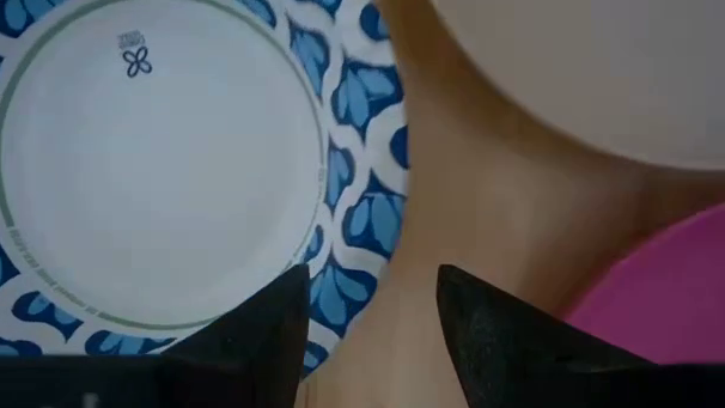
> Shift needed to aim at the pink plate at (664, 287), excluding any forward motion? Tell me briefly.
Roughly 111 mm to the right and 19 mm down.
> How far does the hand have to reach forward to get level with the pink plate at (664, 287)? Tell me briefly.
Around 31 mm to go.
